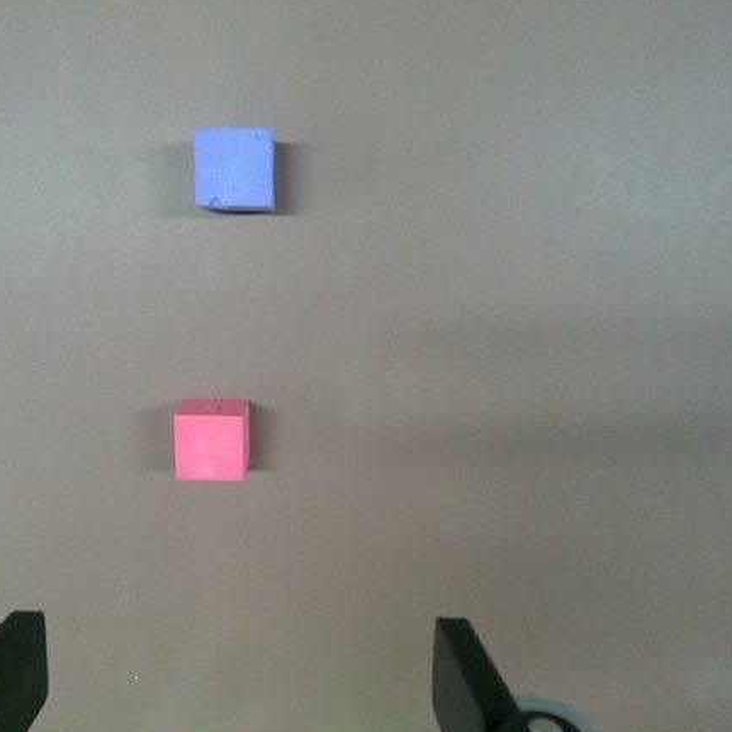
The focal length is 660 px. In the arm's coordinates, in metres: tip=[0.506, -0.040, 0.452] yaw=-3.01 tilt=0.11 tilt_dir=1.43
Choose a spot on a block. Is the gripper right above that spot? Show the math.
Block: pixel (233, 157)
Spot straight below the gripper: (285, 379)
Error right in the picture ≈ -0.038 m
Error up in the picture ≈ 0.188 m
Picture right, in the arm's axes = (cos(yaw), sin(yaw)) = (cos(-3.01), sin(-3.01)) = (-0.991, -0.131)
Picture up, in the arm's axes = (-sin(yaw), cos(yaw)) = (0.131, -0.991)
Move = error right * picture right + error up * picture up = -0.038 * (-0.991, -0.131) + 0.188 * (0.131, -0.991) = (0.062, -0.181) m
New position = tip + move = (0.506, -0.040) + (0.062, -0.181) = (0.568, -0.221) m
Distance to move = sqrt(0.062^2 + (-0.181)^2) = 0.191 m
Lined up (within 0.02 m)? 0.191 >= 0.02, so no
